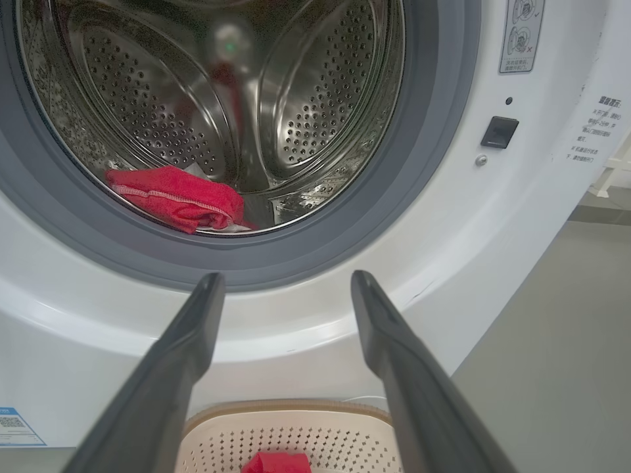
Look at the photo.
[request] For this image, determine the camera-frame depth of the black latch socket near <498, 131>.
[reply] 24.3 cm
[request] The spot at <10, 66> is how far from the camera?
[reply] 19.0 cm
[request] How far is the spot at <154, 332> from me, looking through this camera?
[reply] 29.0 cm
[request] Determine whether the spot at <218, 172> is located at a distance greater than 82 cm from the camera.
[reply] no
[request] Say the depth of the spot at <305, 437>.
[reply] 39.7 cm
